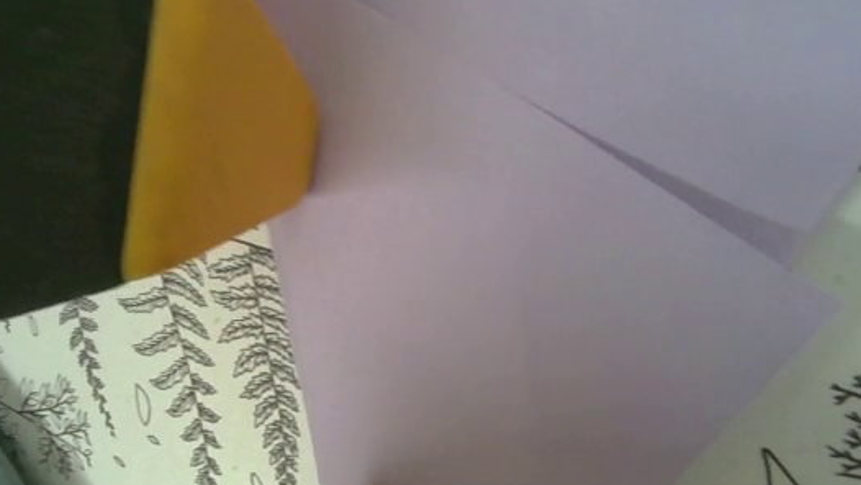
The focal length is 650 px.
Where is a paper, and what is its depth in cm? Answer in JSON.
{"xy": [527, 333], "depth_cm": 8.3}
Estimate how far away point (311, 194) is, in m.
0.100
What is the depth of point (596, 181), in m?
0.076
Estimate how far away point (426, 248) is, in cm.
9.0
